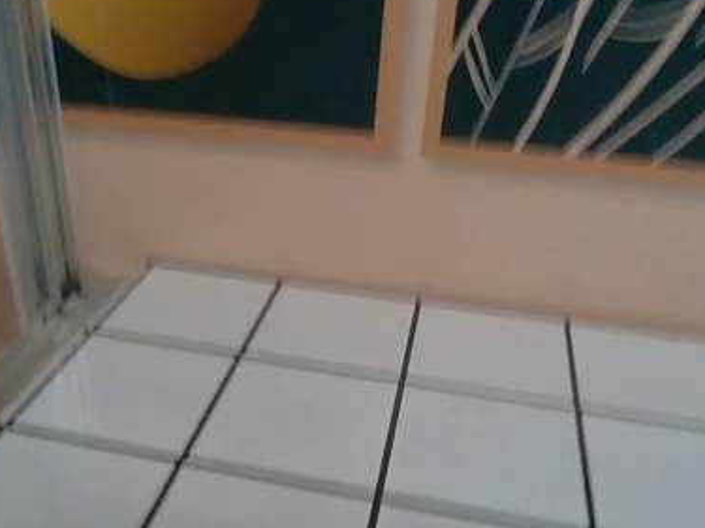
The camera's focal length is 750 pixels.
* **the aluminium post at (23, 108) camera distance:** 19.4 inches
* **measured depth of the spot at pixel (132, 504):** 13.1 inches
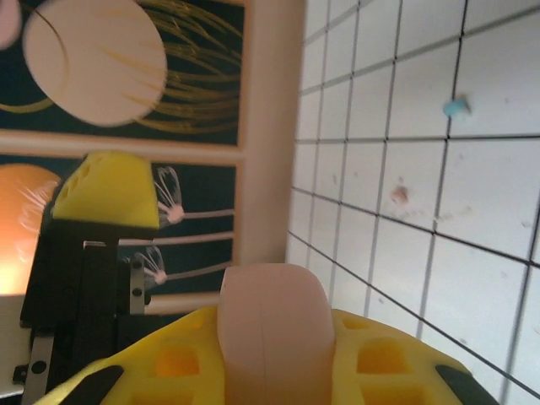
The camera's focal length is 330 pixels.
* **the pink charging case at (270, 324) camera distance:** 2.7 inches
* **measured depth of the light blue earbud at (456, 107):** 12.8 inches
